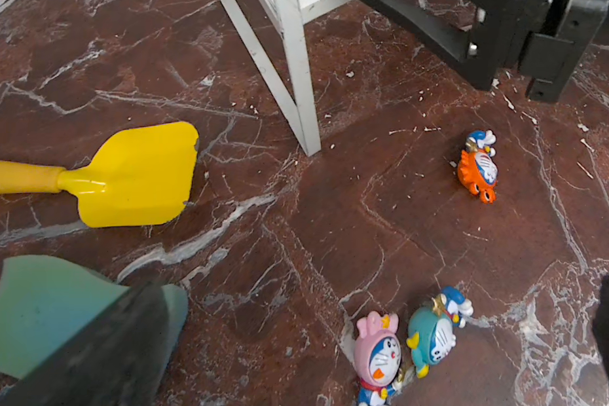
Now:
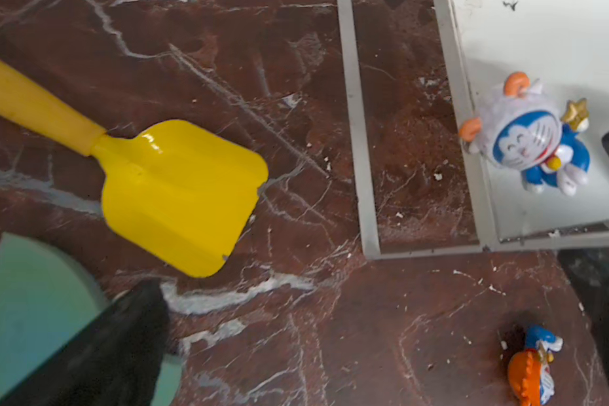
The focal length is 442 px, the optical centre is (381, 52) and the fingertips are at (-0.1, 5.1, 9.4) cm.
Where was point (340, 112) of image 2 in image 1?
[251, 69]
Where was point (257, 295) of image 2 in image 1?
[231, 224]
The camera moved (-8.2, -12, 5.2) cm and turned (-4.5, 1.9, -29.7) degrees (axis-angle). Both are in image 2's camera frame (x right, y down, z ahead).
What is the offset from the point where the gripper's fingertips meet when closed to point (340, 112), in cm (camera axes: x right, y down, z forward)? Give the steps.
Same point in image 1: (251, 69)
Lens distortion: small
With the camera's turn undone = (251, 69) rotated by (4.5, -1.9, 29.7) degrees = (252, -36)
Shift in y = -36 - 112 = -148 px
Pixels from centre = -36 - 52 = -88 px
Depth = (focal length · move down - pixels from centre · move ahead) / shift = (442 · (-12) - (-88) · 5.2) / (-148) = (-5304 - (-457.6)) / (-148) = -4846.4 / (-148) = 32.7 cm
Right of the camera ≈ -3.0 cm
Down from the camera ≈ 4.1 cm
Offset = (right, down, depth) - fingertips = (-3.0, 4.1, 32.7) - (-0.1, 5.1, 9.4) = (-2.9, -1.0, 23.3) cm
Would closing now pinch that exact spot? no
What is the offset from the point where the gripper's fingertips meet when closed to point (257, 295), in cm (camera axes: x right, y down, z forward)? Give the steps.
Same point in image 1: (231, 224)
Lens distortion: small
With the camera's turn undone = (231, 224) rotated by (4.5, -1.9, 29.7) degrees = (161, 90)
Shift in y = 90 - 295 = -205 px
Pixels from centre = 90 - 52 = 38 px
Depth = (focal length · move down - pixels from centre · move ahead) / shift = (442 · (-12) - 38 · 5.2) / (-205) = (-5304 - 197.6) / (-205) = -5501.6 / (-205) = 26.8 cm
Right of the camera ≈ -7.5 cm
Down from the camera ≈ 13.8 cm
Offset = (right, down, depth) - fingertips = (-7.5, 13.8, 26.8) - (-0.1, 5.1, 9.4) = (-7.4, 8.7, 17.4) cm
Would closing now pinch that exact spot? no
